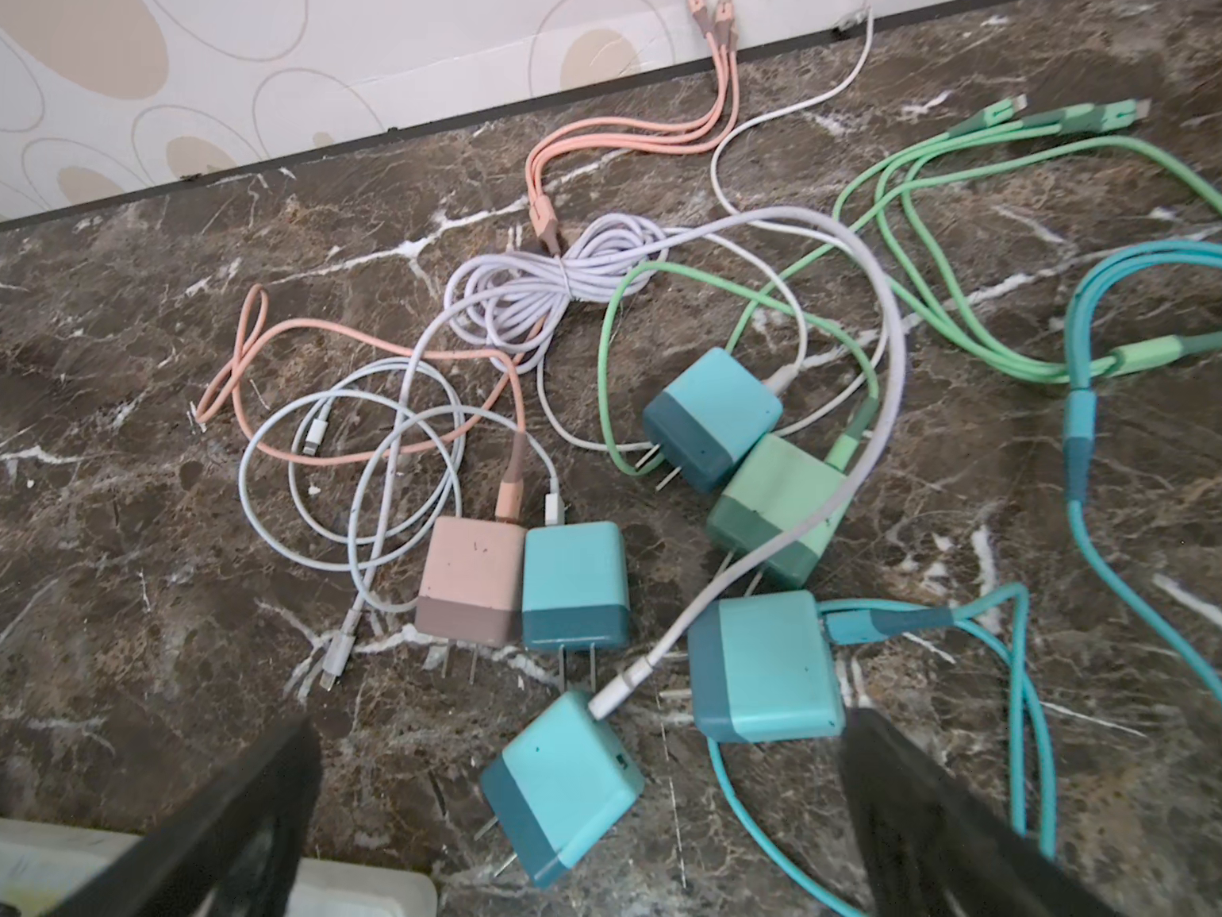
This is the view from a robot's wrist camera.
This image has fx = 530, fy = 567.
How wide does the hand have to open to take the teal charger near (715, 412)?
1.9 in.

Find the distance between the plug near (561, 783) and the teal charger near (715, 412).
5.5 in.

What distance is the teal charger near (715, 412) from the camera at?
8.6 in.

